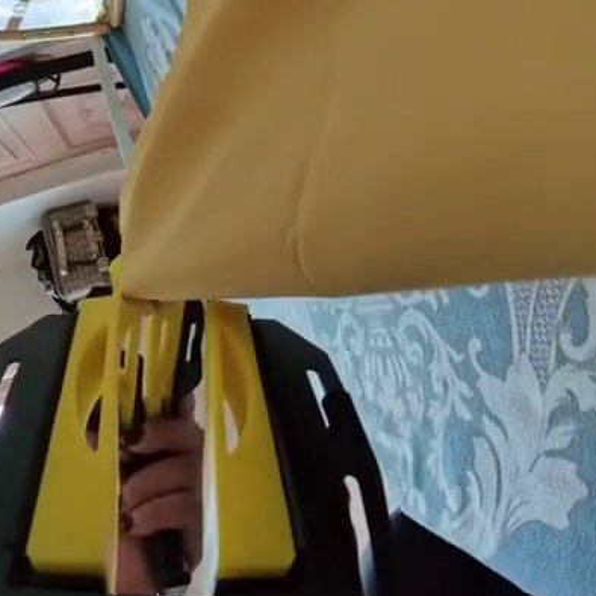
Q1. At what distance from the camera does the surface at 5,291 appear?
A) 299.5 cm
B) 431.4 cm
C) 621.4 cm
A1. A) 299.5 cm

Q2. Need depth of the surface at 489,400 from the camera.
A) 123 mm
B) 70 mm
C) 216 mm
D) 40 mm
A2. C) 216 mm

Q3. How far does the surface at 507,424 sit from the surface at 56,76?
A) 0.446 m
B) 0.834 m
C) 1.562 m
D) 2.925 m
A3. C) 1.562 m

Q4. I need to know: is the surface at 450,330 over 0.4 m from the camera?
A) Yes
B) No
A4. B) No

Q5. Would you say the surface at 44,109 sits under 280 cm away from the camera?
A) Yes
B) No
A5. A) Yes

